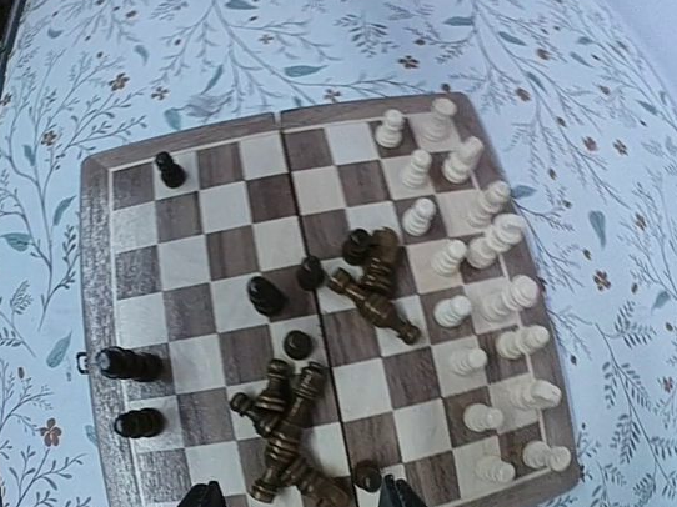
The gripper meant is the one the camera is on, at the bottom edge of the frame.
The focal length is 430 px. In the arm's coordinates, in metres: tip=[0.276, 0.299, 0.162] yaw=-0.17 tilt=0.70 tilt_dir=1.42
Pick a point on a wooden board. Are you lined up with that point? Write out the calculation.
Wooden board: pixel (272, 195)
Where the gripper would land, going straight down: (302, 445)
Offset right in the image ≈ -0.015 m
Offset up in the image ≈ 0.145 m
Image right, in the arm's axes = (cos(yaw), sin(yaw)) = (cos(-0.17), sin(-0.17)) = (0.986, -0.169)
Image up, in the arm's axes = (-sin(yaw), cos(yaw)) = (0.169, 0.986)
Move = offset right * image right + offset up * image up = -0.015 * (0.986, -0.169) + 0.145 * (0.169, 0.986) = (0.010, 0.146) m
New position = tip + move = (0.276, 0.299) + (0.010, 0.146) = (0.286, 0.445) m
Distance to move = sqrt(0.010^2 + 0.146^2) = 0.146 m
Lined up (within 0.02 m)? 0.146 >= 0.02, so no
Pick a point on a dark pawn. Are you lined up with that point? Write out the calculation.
Dark pawn: pixel (172, 174)
Where the gripper would land, going straight down: (302, 445)
Offset right in the image ≈ -0.077 m
Offset up in the image ≈ 0.158 m
Image right, in the arm's axes = (cos(yaw), sin(yaw)) = (cos(-0.17), sin(-0.17)) = (0.986, -0.169)
Image up, in the arm's axes = (-sin(yaw), cos(yaw)) = (0.169, 0.986)
Move = offset right * image right + offset up * image up = -0.077 * (0.986, -0.169) + 0.158 * (0.169, 0.986) = (-0.049, 0.169) m
New position = tip + move = (0.276, 0.299) + (-0.049, 0.169) = (0.227, 0.468) m
Distance to move = sqrt((-0.049)^2 + 0.169^2) = 0.176 m
Lined up (within 0.02 m)? 0.176 >= 0.02, so no
